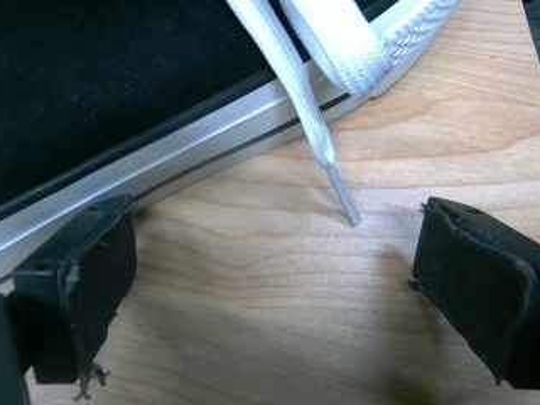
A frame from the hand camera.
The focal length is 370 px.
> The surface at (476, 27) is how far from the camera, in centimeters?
Looks like 15.9 cm.
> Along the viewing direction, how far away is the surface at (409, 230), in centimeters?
The camera is 11.4 cm from the surface at (409, 230).
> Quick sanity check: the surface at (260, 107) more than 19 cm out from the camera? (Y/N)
N
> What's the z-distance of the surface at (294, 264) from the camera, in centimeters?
It's about 10.6 cm away.
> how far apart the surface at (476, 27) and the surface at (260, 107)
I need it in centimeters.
Best guess: 11.6 cm.
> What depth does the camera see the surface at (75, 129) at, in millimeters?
75 mm or so.
